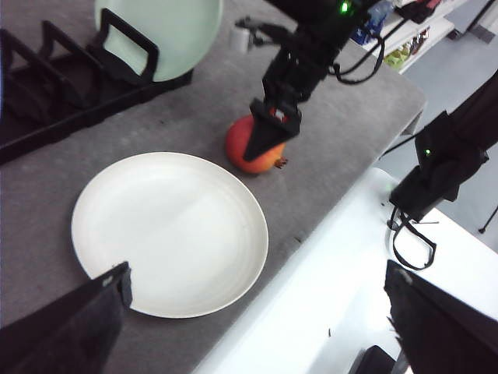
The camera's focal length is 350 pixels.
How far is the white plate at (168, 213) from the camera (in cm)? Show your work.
Real size: about 20.2 cm
Edge pixels: (95, 177), (248, 289)
Size in pixels = sqrt((248 - 95)^2 + (289 - 177)^2) = 190 px
Distance from the camera = focal length * real size / size in pixels = 350 * 20.2 / 190 = 37.2 cm
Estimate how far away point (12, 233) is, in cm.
34.2
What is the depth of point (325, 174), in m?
0.553
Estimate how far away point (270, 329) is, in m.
0.369
